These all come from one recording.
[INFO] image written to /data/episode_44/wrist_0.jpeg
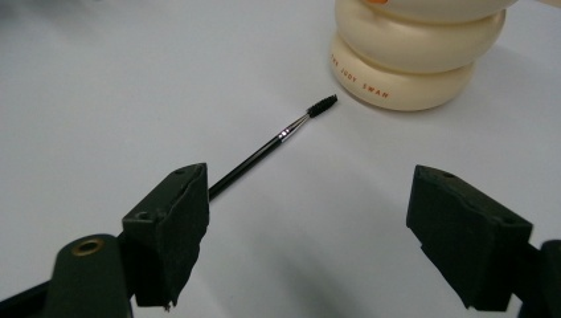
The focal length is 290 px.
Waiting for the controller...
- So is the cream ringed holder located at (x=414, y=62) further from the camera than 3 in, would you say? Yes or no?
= yes
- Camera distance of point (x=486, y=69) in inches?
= 9
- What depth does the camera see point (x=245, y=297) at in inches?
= 6
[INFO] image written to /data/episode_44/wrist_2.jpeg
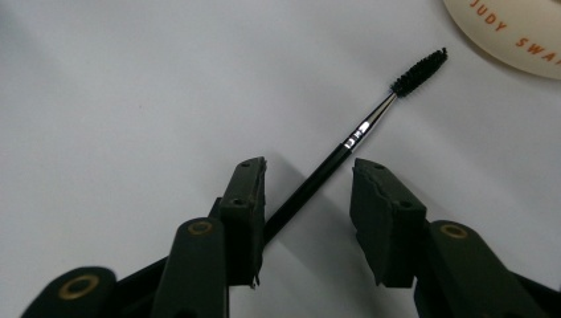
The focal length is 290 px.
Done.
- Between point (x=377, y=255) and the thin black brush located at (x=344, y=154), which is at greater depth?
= thin black brush located at (x=344, y=154)
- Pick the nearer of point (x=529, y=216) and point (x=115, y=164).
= point (x=529, y=216)
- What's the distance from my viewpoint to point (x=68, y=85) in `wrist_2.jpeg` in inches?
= 5
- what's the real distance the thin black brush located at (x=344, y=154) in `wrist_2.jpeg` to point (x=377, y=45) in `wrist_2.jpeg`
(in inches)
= 2
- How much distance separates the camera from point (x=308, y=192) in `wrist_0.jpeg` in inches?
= 7
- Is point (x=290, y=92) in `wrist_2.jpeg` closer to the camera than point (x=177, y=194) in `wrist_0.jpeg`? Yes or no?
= no
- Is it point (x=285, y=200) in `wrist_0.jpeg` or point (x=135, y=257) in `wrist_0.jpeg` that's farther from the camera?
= point (x=285, y=200) in `wrist_0.jpeg`
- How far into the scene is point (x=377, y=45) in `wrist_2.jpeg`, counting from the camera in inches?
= 5
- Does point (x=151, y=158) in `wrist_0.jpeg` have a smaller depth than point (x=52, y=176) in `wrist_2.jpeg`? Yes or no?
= no
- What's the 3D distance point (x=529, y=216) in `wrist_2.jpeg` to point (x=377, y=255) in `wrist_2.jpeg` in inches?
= 3
